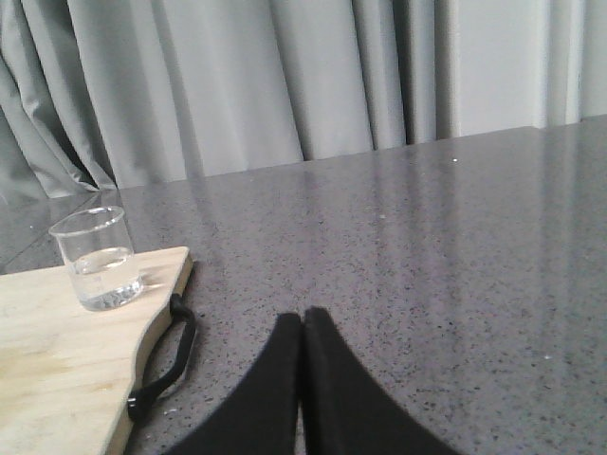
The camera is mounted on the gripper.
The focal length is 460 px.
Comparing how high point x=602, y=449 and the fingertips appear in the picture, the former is lower.
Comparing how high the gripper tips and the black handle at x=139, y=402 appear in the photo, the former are higher.
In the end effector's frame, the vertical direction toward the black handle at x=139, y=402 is down.
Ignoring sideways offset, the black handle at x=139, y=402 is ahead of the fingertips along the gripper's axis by 9 centimetres.
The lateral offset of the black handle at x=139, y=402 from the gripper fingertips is 8 centimetres left.
